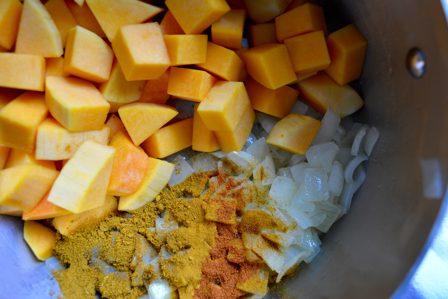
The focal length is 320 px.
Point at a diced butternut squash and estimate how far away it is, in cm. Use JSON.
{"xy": [64, 140], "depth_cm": 12.9}
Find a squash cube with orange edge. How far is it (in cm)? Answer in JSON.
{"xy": [346, 54], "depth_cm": 13.9}
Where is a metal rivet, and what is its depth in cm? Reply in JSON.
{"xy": [416, 62], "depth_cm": 11.6}
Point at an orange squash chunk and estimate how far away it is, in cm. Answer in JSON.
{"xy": [329, 91], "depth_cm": 15.1}
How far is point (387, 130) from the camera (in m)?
0.133
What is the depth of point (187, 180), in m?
0.156
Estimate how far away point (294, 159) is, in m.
0.157
